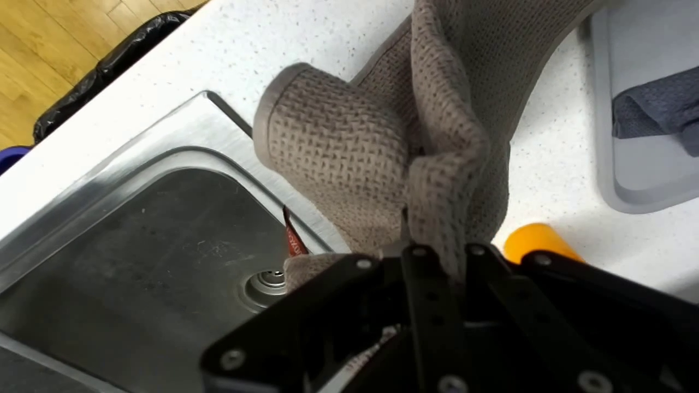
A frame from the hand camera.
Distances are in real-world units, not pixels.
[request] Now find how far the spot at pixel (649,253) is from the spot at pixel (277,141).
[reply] About 49.0 centimeters
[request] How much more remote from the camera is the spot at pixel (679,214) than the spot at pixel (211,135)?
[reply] About 9.8 centimeters
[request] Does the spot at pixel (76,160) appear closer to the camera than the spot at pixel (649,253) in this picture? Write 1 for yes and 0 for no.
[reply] 1
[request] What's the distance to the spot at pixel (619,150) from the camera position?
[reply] About 37.6 centimeters
